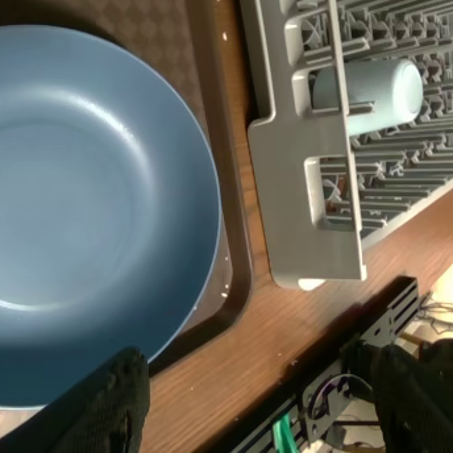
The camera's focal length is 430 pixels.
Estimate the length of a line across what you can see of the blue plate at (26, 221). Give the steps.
True size ~ 19.2 cm
Edges: (26, 26), (26, 406)
Apparent size = 406 - 26 = 380 px
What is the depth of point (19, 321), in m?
0.25
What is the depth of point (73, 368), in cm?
25.3
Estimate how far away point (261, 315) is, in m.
0.42
